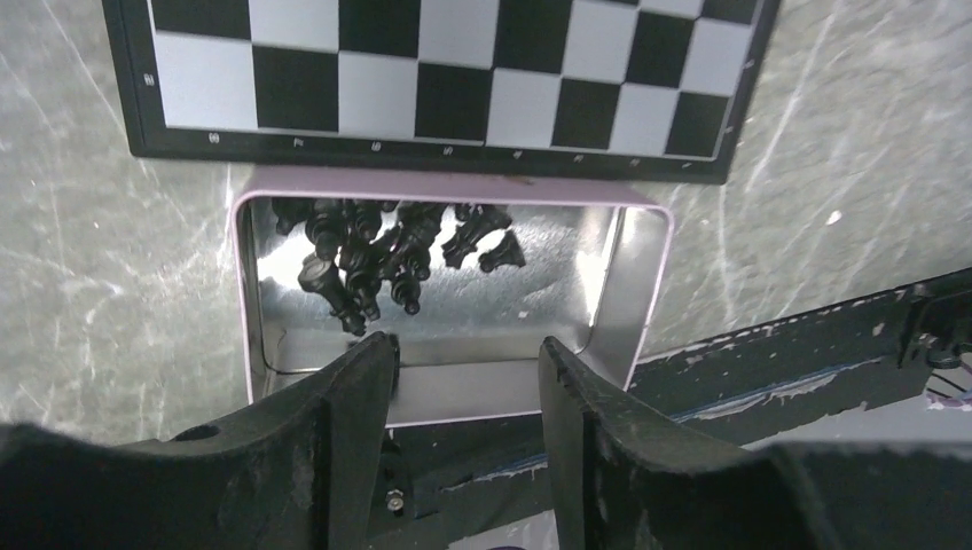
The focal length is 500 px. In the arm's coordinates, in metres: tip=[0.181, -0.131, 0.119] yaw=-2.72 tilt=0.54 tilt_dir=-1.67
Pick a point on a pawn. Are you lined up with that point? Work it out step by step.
Pawn: pixel (406, 289)
Spot straight below the gripper: (413, 231)
Gap right in the picture ~ -0.004 m
Gap up in the picture ~ -0.033 m
Picture right, in the arm's axes = (cos(yaw), sin(yaw)) = (cos(-2.72), sin(-2.72)) = (-0.912, -0.409)
Picture up, in the arm's axes = (-sin(yaw), cos(yaw)) = (0.409, -0.912)
Move = gap right * picture right + gap up * picture up = -0.004 * (-0.912, -0.409) + (-0.033) * (0.409, -0.912) = (-0.010, 0.032) m
Goal = tip + move = (0.181, -0.131) + (-0.010, 0.032) = (0.171, -0.099) m
Length of the move = sqrt((-0.010)**2 + 0.032**2) = 0.034 m
Lined up (within 0.02 m)? 0.034 >= 0.02, so no
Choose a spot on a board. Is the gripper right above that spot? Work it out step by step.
Board: pixel (592, 88)
Spot straight below the gripper: (413, 231)
Gap right in the picture ~ 0.086 m
Gap up in the picture ~ 0.064 m
Picture right, in the arm's axes = (cos(yaw), sin(yaw)) = (cos(-2.72), sin(-2.72)) = (-0.912, -0.409)
Picture up, in the arm's axes = (-sin(yaw), cos(yaw)) = (0.409, -0.912)
Move = gap right * picture right + gap up * picture up = 0.086 * (-0.912, -0.409) + 0.064 * (0.409, -0.912) = (-0.052, -0.094) m
Goal = tip + move = (0.181, -0.131) + (-0.052, -0.094) = (0.129, -0.225) m
Length of the move = sqrt((-0.052)**2 + (-0.094)**2) = 0.107 m
Lined up (within 0.02 m)? 0.107 >= 0.02, so no
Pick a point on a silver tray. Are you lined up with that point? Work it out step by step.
Silver tray: pixel (592, 229)
Spot straight below the gripper: (413, 231)
Gap right in the picture ~ 0.101 m
Gap up in the picture ~ -0.011 m
Picture right, in the arm's axes = (cos(yaw), sin(yaw)) = (cos(-2.72), sin(-2.72)) = (-0.912, -0.409)
Picture up, in the arm's axes = (-sin(yaw), cos(yaw)) = (0.409, -0.912)
Move = gap right * picture right + gap up * picture up = 0.101 * (-0.912, -0.409) + (-0.011) * (0.409, -0.912) = (-0.097, -0.031) m
Goal = tip + move = (0.181, -0.131) + (-0.097, -0.031) = (0.084, -0.162) m
Length of the move = sqrt((-0.097)**2 + (-0.031)**2) = 0.102 m
Lined up (within 0.02 m)? 0.102 >= 0.02, so no
